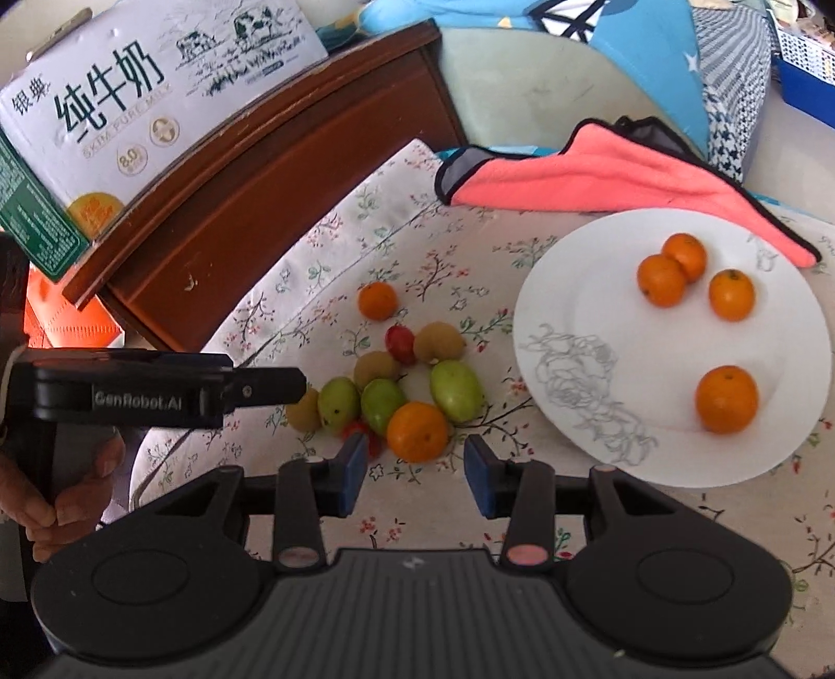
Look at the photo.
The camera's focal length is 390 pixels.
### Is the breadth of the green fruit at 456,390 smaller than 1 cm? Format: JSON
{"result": false}

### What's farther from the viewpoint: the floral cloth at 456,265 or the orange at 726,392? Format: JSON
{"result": "floral cloth"}

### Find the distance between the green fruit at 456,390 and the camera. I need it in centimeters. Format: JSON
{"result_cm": 20.2}

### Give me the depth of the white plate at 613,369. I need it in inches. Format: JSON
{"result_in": 7.5}

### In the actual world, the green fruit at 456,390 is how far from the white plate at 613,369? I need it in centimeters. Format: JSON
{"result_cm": 8.7}

